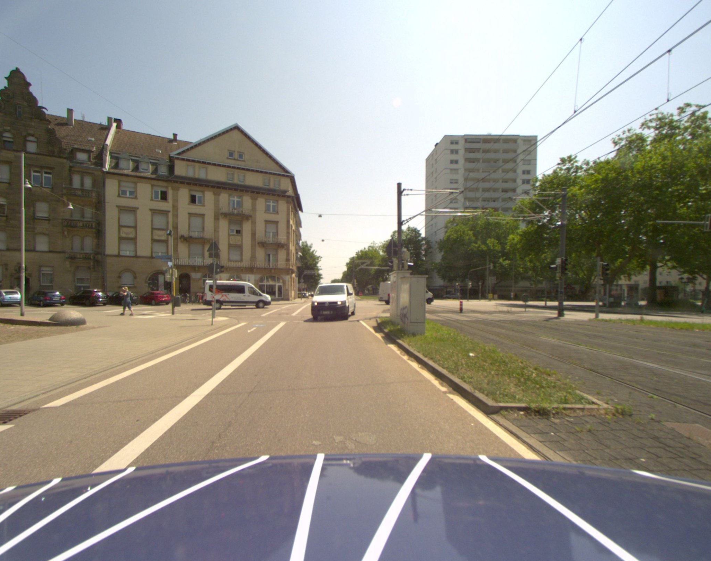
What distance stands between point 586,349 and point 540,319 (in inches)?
403

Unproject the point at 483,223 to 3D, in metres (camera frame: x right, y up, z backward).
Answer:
(28.12, 12.53, -75.46)

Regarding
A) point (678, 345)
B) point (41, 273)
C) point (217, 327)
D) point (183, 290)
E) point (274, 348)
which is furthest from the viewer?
point (183, 290)

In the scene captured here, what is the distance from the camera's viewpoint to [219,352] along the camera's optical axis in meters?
8.52

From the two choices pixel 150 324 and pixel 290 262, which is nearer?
pixel 150 324

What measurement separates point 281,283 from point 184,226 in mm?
14838

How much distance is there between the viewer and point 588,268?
7477cm

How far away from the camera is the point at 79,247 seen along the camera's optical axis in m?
33.0

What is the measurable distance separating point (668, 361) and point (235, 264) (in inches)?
1628

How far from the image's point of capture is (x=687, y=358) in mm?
8111

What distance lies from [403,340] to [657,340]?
8.17 meters

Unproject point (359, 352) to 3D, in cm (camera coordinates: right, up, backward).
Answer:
(4, -188, -810)

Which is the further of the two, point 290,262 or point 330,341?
point 290,262

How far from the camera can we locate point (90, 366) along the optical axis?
6.56m

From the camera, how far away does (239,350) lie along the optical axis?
8.78 meters

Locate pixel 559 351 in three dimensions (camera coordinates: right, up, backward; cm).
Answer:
(502, -181, -846)

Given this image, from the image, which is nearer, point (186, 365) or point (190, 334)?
point (186, 365)

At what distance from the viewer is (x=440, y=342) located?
894cm

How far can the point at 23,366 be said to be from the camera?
6270 mm

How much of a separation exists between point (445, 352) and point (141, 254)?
1626 inches

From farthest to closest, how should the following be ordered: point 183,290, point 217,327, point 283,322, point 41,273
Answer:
1. point 183,290
2. point 41,273
3. point 283,322
4. point 217,327

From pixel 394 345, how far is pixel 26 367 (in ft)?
29.1

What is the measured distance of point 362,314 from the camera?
64.7ft
